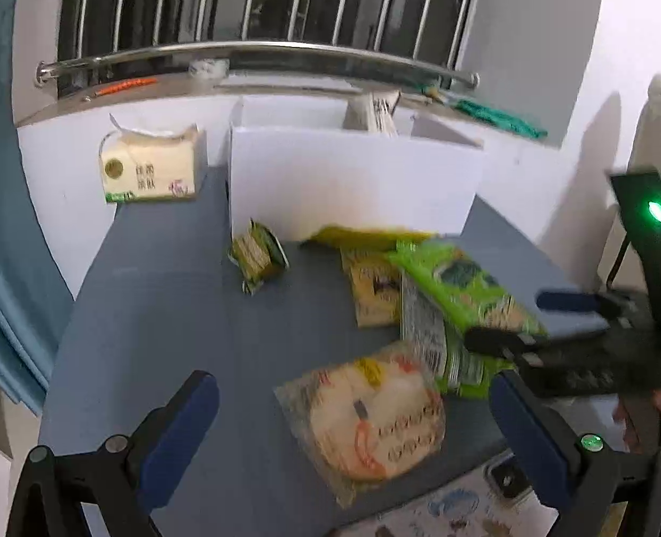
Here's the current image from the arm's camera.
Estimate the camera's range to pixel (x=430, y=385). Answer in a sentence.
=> Measured from the camera, pixel (x=430, y=385) is 18.7 cm away.
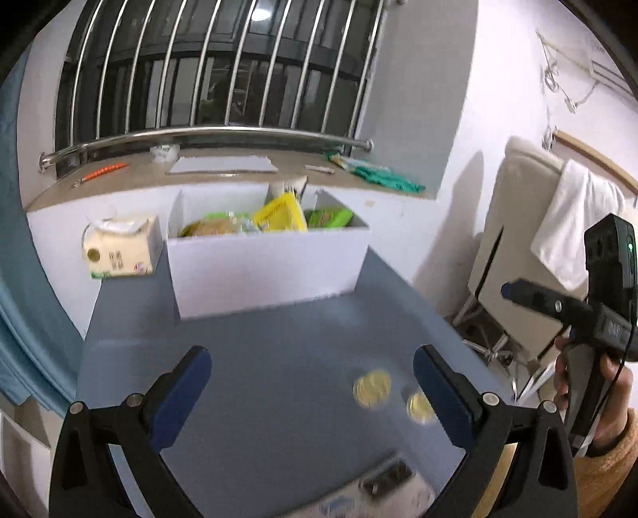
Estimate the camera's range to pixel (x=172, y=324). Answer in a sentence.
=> Measured from the camera, pixel (x=172, y=324) is 28.1 cm away.
